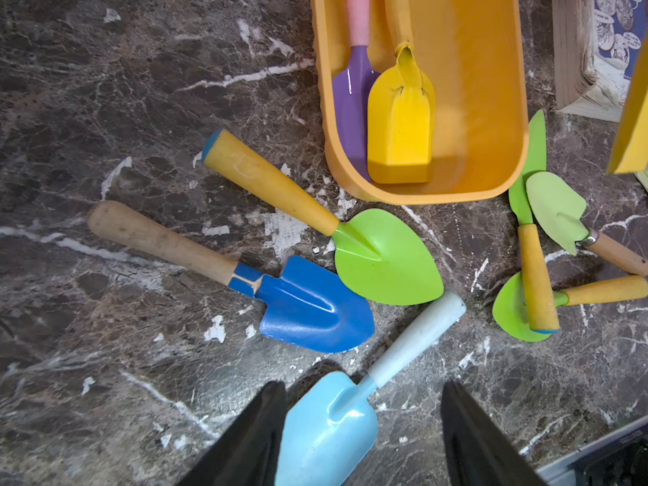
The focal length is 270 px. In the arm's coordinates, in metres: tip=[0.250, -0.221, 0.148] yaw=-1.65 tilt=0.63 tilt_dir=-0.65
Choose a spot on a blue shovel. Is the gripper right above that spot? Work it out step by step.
Blue shovel: at (319, 316)
Spot straight below the gripper: (304, 318)
Error right in the picture ≈ 0.012 m
Error up in the picture ≈ 0.000 m
Picture right, in the arm's axes = (cos(yaw), sin(yaw)) = (cos(-1.65), sin(-1.65)) = (-0.079, -0.997)
Picture up, in the arm's axes = (-sin(yaw), cos(yaw)) = (0.997, -0.079)
Move = error right * picture right + error up * picture up = 0.012 * (-0.079, -0.997) + 0.000 * (0.997, -0.079) = (-0.001, -0.012) m
New position = tip + move = (0.250, -0.221) + (-0.001, -0.012) = (0.249, -0.233) m
Distance to move = sqrt((-0.001)^2 + (-0.012)^2) = 0.012 m
Lined up (within 0.02 m)? 0.012 < 0.02, so yes
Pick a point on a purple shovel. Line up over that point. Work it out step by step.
Purple shovel: at (354, 82)
Spot straight below the gripper: (304, 318)
Error right in the picture ≈ 0.039 m
Error up in the picture ≈ 0.182 m
Picture right, in the arm's axes = (cos(yaw), sin(yaw)) = (cos(-1.65), sin(-1.65)) = (-0.079, -0.997)
Picture up, in the arm's axes = (-sin(yaw), cos(yaw)) = (0.997, -0.079)
Move = error right * picture right + error up * picture up = 0.039 * (-0.079, -0.997) + 0.182 * (0.997, -0.079) = (0.178, -0.053) m
New position = tip + move = (0.250, -0.221) + (0.178, -0.053) = (0.428, -0.274) m
Distance to move = sqrt(0.178^2 + (-0.053)^2) = 0.186 m
Lined up to begin with (within 0.02 m)? 0.186 >= 0.02, so no
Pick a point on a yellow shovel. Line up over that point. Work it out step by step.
Yellow shovel: at (402, 105)
Spot straight below the gripper: (304, 318)
Error right in the picture ≈ 0.074 m
Error up in the picture ≈ 0.159 m
Picture right, in the arm's axes = (cos(yaw), sin(yaw)) = (cos(-1.65), sin(-1.65)) = (-0.079, -0.997)
Picture up, in the arm's axes = (-sin(yaw), cos(yaw)) = (0.997, -0.079)
Move = error right * picture right + error up * picture up = 0.074 * (-0.079, -0.997) + 0.159 * (0.997, -0.079) = (0.153, -0.086) m
New position = tip + move = (0.250, -0.221) + (0.153, -0.086) = (0.403, -0.307) m
Distance to move = sqrt(0.153^2 + (-0.086)^2) = 0.176 m
Lined up to begin with (within 0.02 m)? 0.176 >= 0.02, so no
